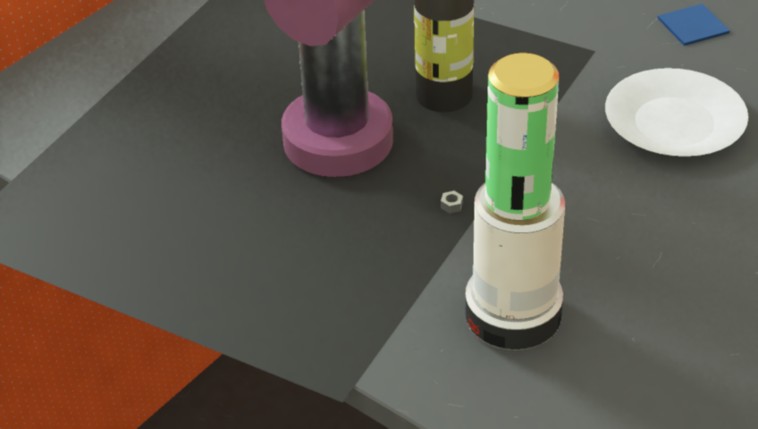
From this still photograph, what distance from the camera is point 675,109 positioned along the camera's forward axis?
148.1 cm

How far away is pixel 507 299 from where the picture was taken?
1.207m

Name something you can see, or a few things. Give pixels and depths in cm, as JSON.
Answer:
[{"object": "nut", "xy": [451, 198], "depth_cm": 139.0}, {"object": "plate", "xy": [677, 112], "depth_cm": 147.8}]

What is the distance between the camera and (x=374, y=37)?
62.88 inches

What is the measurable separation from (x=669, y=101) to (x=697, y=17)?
0.159 meters

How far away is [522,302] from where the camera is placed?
1208 mm

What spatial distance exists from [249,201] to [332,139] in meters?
0.101

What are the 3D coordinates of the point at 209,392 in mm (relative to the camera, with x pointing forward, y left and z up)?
(2427, 287, -302)

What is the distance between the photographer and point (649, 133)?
4.770 ft

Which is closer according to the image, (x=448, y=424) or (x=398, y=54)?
(x=448, y=424)

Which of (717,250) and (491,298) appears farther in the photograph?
(717,250)

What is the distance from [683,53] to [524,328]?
0.479 meters

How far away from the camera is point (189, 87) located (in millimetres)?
1541

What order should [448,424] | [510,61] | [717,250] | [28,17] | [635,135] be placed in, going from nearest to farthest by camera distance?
[510,61], [448,424], [717,250], [635,135], [28,17]

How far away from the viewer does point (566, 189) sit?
4.598 feet

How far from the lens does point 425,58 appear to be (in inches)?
57.37

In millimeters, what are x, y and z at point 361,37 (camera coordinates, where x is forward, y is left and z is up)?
(1357, 17, 167)

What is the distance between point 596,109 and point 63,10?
740 millimetres
